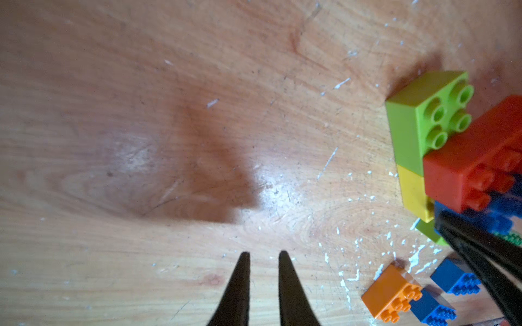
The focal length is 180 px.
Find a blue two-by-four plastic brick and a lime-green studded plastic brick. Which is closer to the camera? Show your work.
Blue two-by-four plastic brick: at (432, 309), depth: about 22.0 cm
Lime-green studded plastic brick: at (426, 112), depth: about 9.6 cm
Comparison: 9.6 < 22.0
Closer to the camera: lime-green studded plastic brick
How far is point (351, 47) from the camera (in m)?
0.090
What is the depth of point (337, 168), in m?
0.118
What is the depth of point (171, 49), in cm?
7.1
